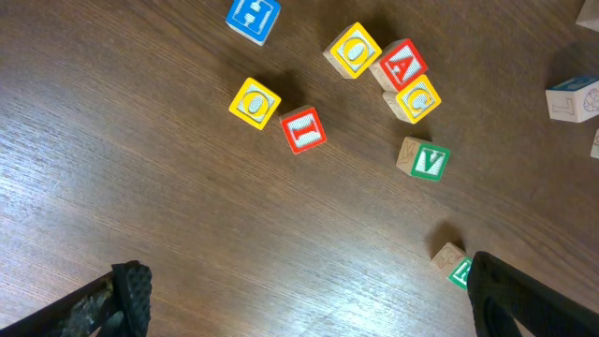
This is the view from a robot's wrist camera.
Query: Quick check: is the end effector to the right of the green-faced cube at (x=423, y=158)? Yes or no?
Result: no
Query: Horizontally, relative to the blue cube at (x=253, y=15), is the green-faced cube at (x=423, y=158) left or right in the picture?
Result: right
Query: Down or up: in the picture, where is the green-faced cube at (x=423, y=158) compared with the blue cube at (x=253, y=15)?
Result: down
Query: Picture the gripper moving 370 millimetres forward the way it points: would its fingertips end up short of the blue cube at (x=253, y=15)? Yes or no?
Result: no
